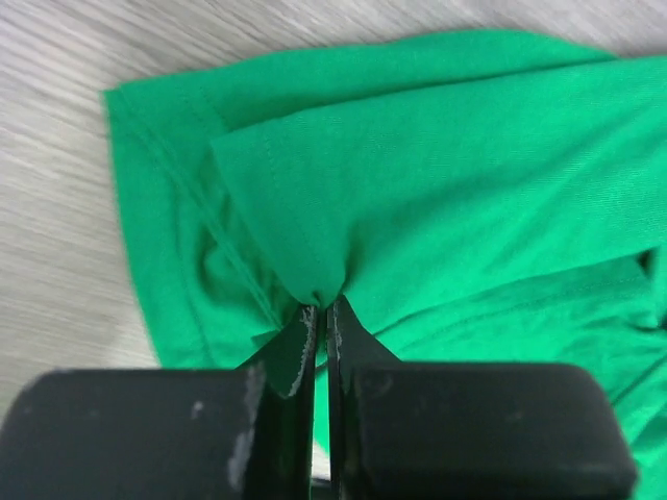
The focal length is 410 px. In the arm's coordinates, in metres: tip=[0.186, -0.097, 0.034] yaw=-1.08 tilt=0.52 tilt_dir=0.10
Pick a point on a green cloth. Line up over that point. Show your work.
Green cloth: at (462, 181)
Spot straight below the gripper: (320, 290)
Error right in the image ≈ 0.053 m
Error up in the image ≈ 0.040 m
Image right, in the arm's axes = (cos(yaw), sin(yaw)) = (cos(-1.08), sin(-1.08)) = (0.471, -0.882)
Image up, in the arm's axes = (-sin(yaw), cos(yaw)) = (0.882, 0.471)
Move = error right × image right + error up × image up = 0.053 × (0.471, -0.882) + 0.040 × (0.882, 0.471) = (0.060, -0.028) m
Goal = tip + move = (0.186, -0.097) + (0.060, -0.028) = (0.246, -0.125) m
Distance to move = √(0.060² + (-0.028)²) = 0.066 m
Lined up before the move (within 0.02 m)? 0.066 ≥ 0.02, so no
